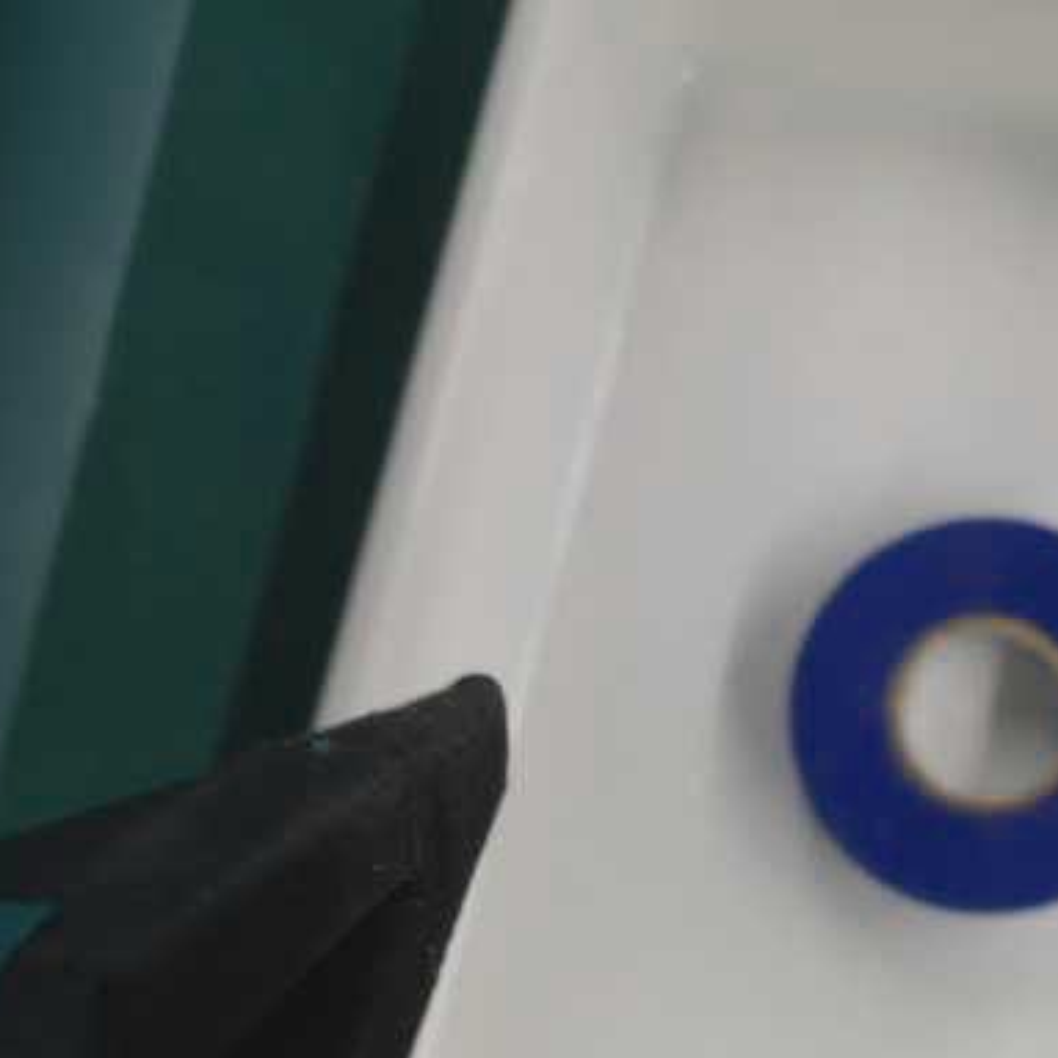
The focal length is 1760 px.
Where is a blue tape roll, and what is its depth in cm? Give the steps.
Location: (970, 857)
Edges: (952, 908), (1004, 519)
Size in pixels = sqrt((1004 - 952)**2 + (908 - 519)**2) = 392 px
Actual size ~ 7.4 cm
Distance from the camera = focal length * actual size / size in pixels = 1760 * 7.4 / 392 = 33.2 cm
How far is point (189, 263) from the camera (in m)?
0.38
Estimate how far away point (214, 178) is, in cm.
38.1
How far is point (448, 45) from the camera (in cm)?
38.0
